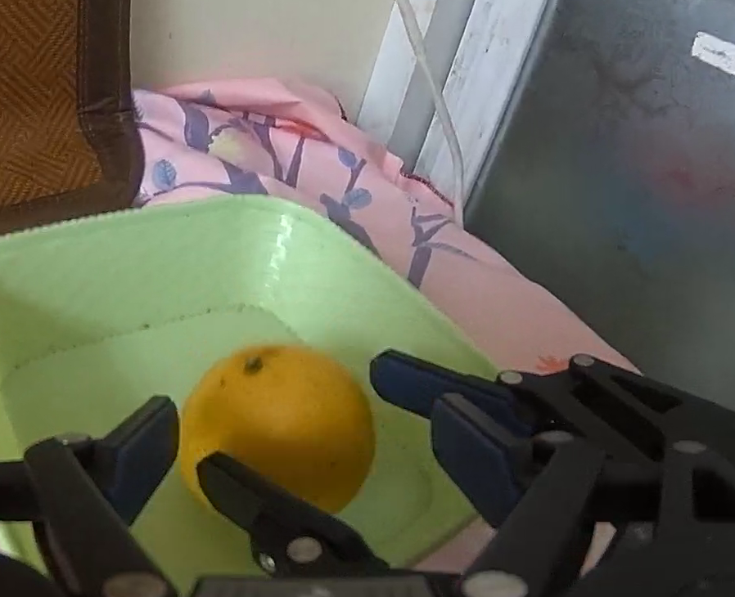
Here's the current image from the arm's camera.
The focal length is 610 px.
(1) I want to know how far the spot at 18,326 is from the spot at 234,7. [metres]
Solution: 0.279
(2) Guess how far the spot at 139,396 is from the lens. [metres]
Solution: 0.225
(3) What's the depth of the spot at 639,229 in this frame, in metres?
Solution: 0.419
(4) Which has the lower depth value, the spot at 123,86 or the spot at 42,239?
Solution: spot at 42,239
